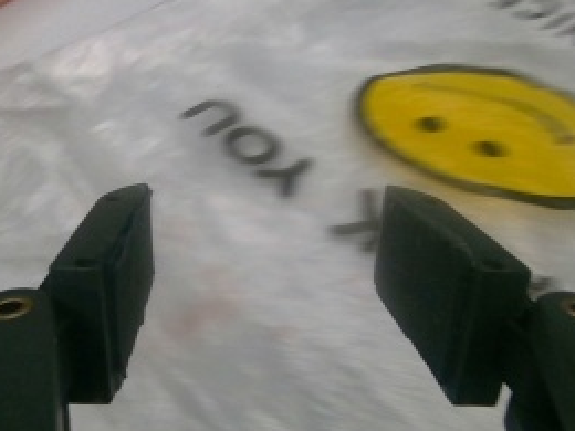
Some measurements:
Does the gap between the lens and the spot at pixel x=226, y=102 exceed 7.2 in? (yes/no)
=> yes
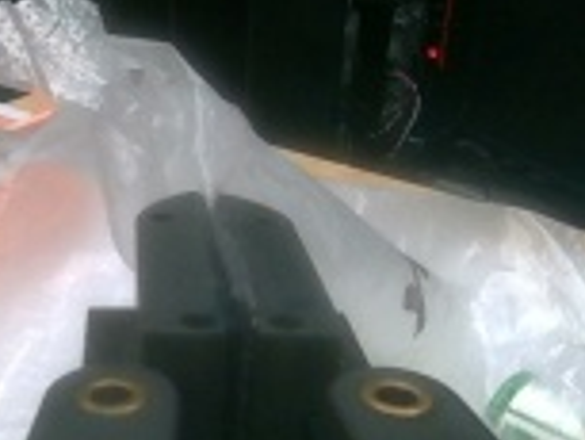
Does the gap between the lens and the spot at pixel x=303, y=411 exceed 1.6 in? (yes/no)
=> yes
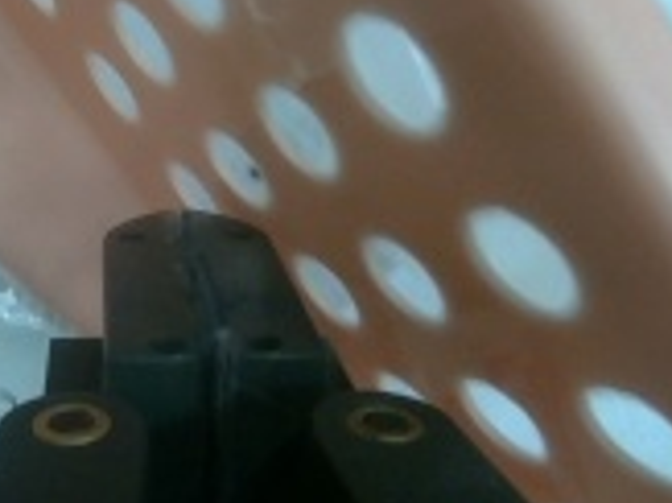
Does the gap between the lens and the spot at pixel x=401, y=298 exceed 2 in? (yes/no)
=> yes
